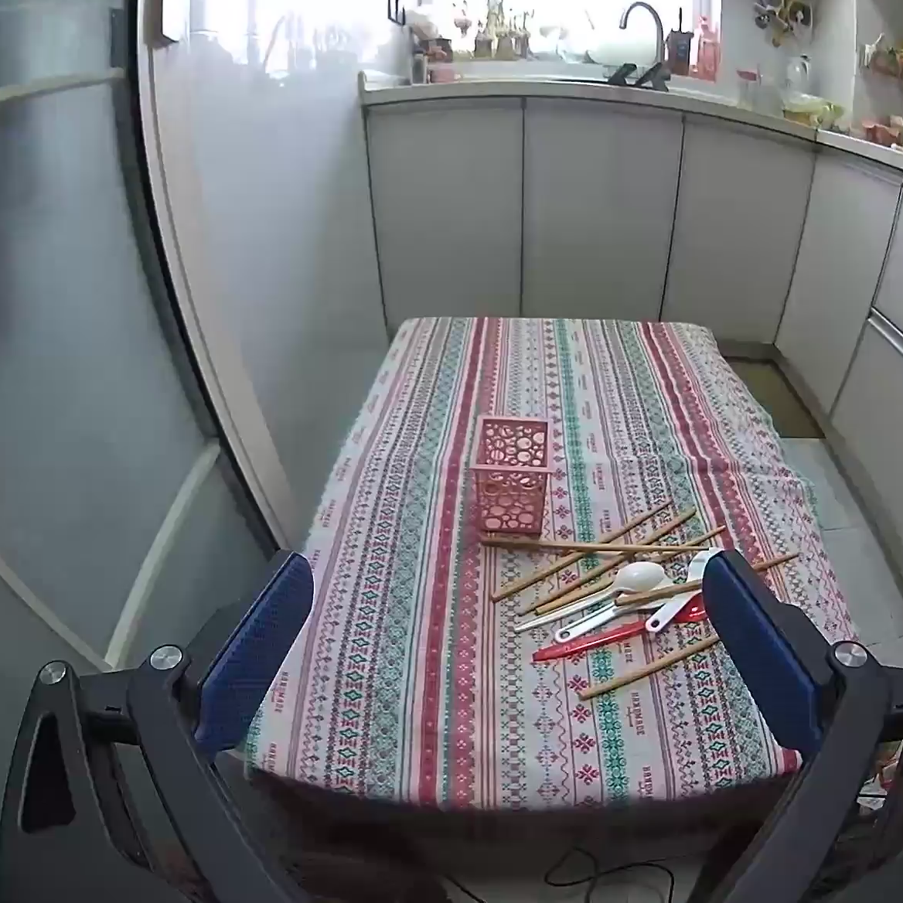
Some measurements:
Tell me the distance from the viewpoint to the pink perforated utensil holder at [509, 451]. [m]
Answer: Its depth is about 0.515 m.
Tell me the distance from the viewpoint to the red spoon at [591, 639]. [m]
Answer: Its depth is about 0.400 m.
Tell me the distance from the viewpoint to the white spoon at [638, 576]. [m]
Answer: Its depth is about 0.439 m.
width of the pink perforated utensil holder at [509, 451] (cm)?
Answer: 7.1 cm
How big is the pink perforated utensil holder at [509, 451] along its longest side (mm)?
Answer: Around 121 mm long.
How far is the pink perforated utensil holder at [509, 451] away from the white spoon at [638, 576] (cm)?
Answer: Best guess: 19.1 cm.
